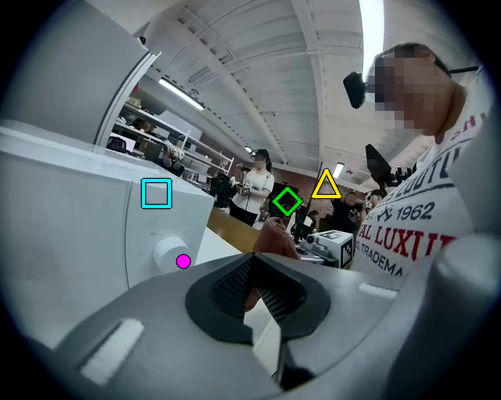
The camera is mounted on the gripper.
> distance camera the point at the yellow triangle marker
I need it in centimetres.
~429.7 cm.
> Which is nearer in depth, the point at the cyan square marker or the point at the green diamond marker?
The point at the cyan square marker.
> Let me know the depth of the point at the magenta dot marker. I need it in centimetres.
~13.0 cm.
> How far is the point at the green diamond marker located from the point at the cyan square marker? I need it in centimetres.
~467.7 cm.
